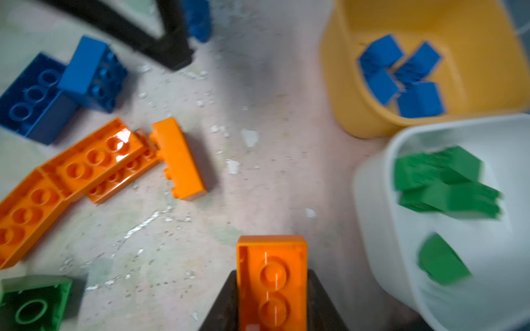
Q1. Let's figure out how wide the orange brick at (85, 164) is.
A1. 3.5 cm

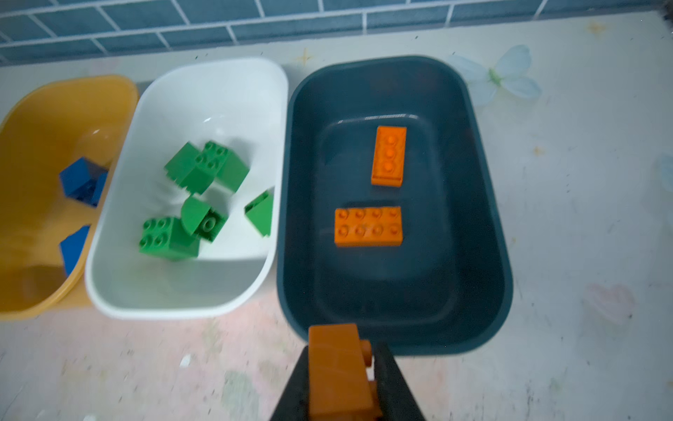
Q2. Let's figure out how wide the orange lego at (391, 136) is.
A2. 3.2 cm

